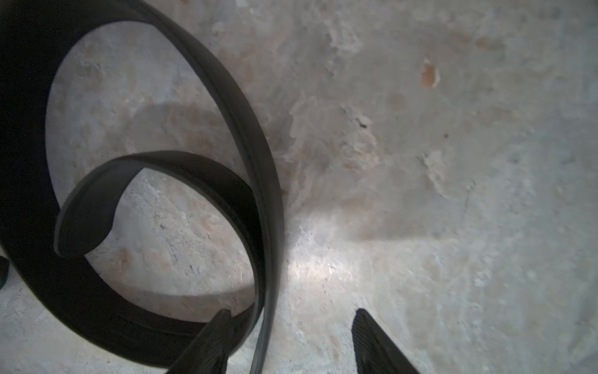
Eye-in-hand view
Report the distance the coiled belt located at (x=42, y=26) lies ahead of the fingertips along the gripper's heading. 7.9 cm
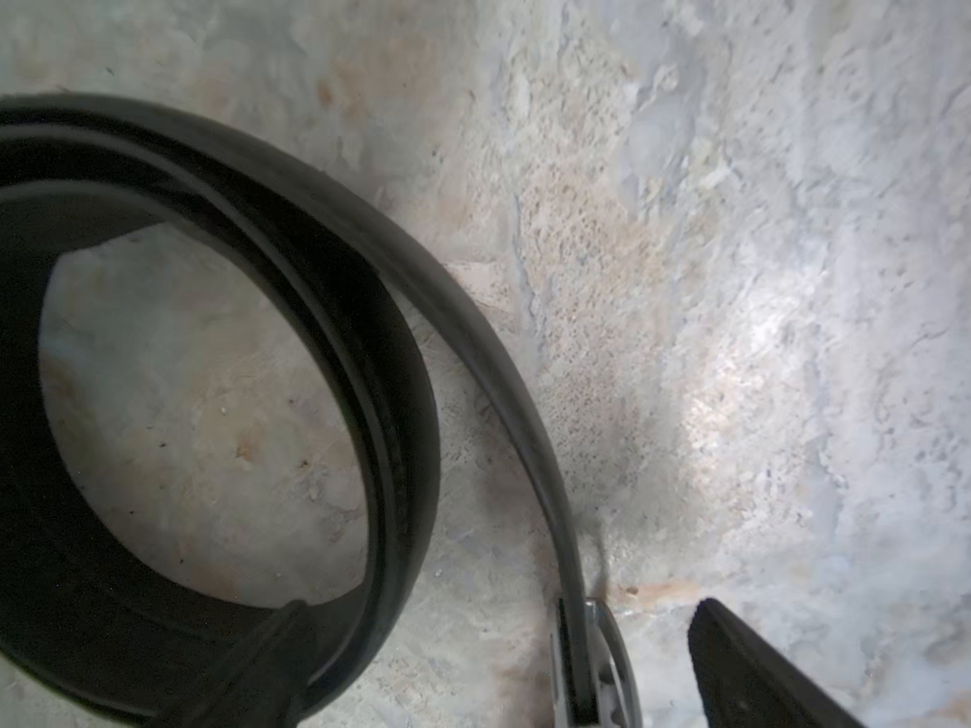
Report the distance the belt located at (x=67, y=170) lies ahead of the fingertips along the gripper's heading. 3.1 cm
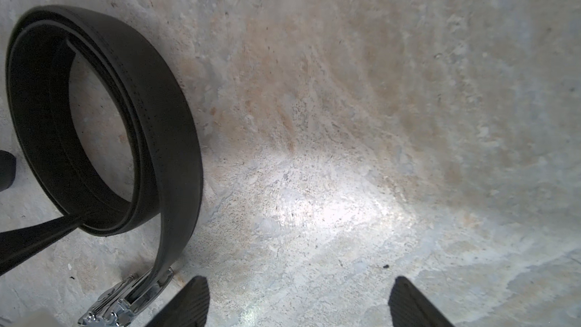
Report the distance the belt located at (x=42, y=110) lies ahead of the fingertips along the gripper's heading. 12.6 cm
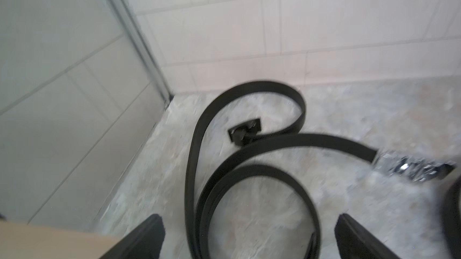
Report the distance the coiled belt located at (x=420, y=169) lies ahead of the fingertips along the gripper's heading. 12.0 cm
